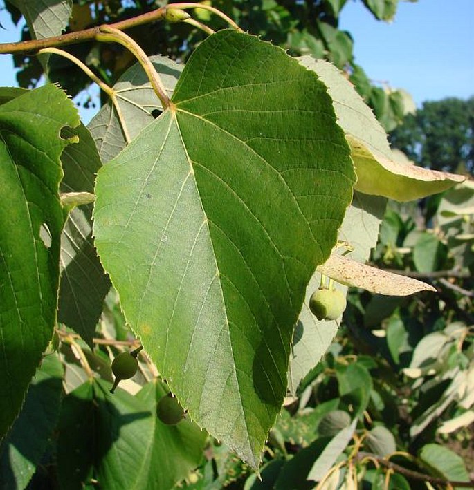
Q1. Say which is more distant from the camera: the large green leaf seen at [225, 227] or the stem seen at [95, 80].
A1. the stem

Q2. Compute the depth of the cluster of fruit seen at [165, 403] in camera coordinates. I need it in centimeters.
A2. 27.9 cm

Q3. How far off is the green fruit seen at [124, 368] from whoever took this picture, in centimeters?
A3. 24.7 cm

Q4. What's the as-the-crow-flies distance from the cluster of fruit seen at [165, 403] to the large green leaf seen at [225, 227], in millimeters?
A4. 92 mm

